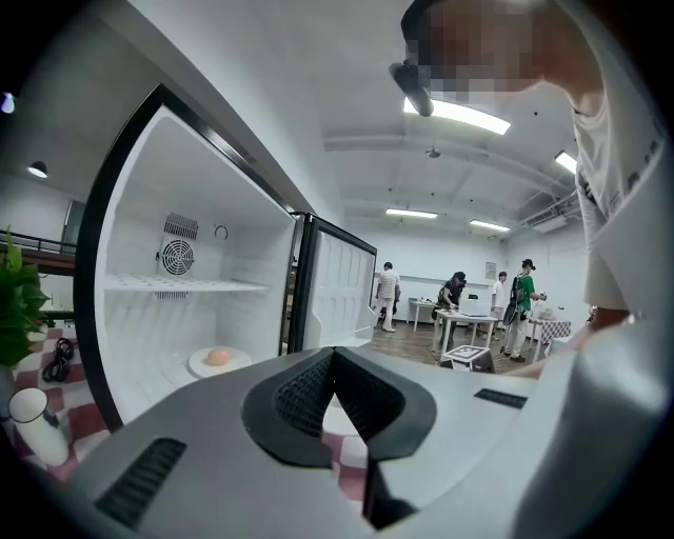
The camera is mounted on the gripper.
Distance, the spot at (299,405) to the spot at (461,338)? (Unit: centimeters) Answer: Roughly 460.6 centimetres
Distance, the spot at (318,310) to the spot at (315,199)? (Unit: centimeters) Answer: Roughly 249.6 centimetres
Distance, the spot at (329,125) to the spot at (257,232)? (Unit: centimeters) Answer: Roughly 292.5 centimetres
Please report the distance between the lens and the spot at (329,125). (Unit: centimeters) Answer: Roughly 215.0 centimetres
Which sits in front relative to the camera, the spot at (315,199) or the spot at (461,338)? Answer: The spot at (315,199)
Report the depth value at the spot at (326,261). (Unit: centimeters) Answer: Roughly 48.6 centimetres
